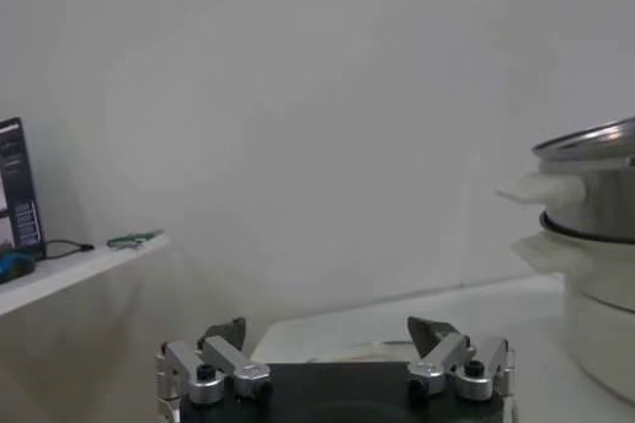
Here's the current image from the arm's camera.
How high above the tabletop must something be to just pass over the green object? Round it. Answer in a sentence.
It reaches 22 centimetres.
